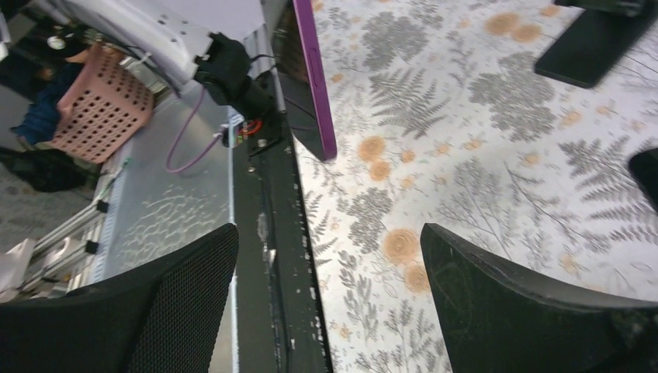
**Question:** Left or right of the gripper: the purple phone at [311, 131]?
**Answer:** Left.

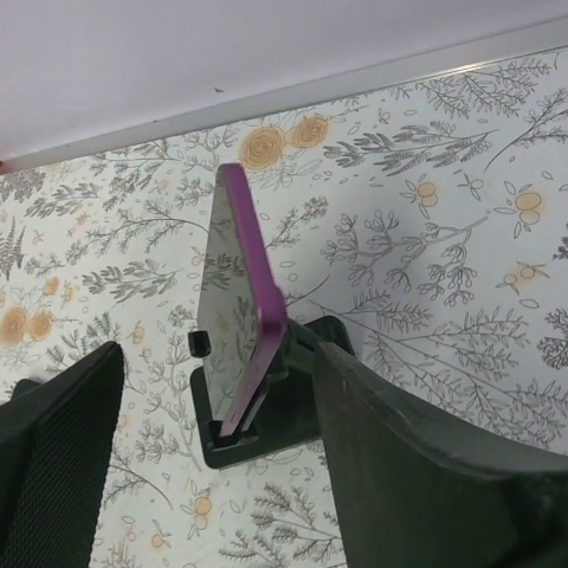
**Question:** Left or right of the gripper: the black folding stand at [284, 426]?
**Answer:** Right.

